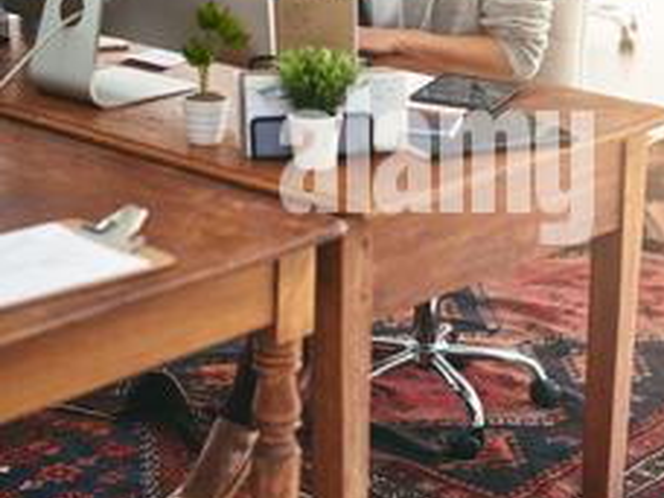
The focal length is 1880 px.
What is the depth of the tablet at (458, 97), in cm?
283.6
